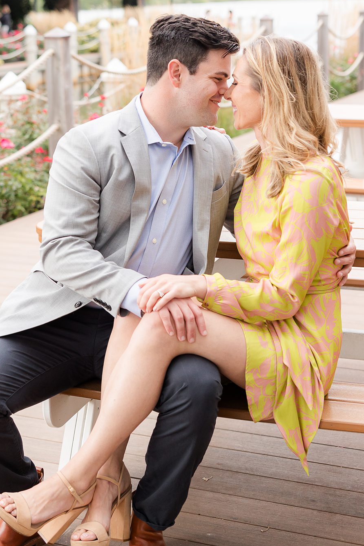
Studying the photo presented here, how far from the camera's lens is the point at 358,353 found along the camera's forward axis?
8.53ft

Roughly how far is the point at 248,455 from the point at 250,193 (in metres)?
0.93

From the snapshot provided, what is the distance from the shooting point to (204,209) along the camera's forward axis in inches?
85.3

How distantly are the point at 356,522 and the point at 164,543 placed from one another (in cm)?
58

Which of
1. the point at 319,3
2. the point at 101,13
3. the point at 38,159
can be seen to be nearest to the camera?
the point at 38,159

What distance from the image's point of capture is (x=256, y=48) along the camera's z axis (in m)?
2.00

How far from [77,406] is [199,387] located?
0.56 meters

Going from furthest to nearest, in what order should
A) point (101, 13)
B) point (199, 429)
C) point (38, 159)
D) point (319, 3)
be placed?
point (101, 13) > point (319, 3) > point (38, 159) > point (199, 429)

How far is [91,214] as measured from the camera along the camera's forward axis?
211 cm

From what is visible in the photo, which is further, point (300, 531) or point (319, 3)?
point (319, 3)

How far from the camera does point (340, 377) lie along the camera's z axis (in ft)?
10.1

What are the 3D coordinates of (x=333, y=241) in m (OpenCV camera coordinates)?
(0.38, -0.08, 2.01)

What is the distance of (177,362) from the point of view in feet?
6.23

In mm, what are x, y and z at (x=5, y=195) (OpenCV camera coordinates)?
(-1245, -546, 5625)

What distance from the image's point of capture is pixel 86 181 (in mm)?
2086

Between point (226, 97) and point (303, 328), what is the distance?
25.4 inches

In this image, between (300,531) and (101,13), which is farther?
(101,13)

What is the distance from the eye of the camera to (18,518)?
72.5 inches

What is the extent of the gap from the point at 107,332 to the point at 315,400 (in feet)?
1.95

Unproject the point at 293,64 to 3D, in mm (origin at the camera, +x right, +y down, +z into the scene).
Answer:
(277, -518, 1981)

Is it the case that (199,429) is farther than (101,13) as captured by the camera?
No

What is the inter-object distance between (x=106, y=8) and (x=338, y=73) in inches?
526

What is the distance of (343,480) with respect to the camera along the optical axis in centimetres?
248
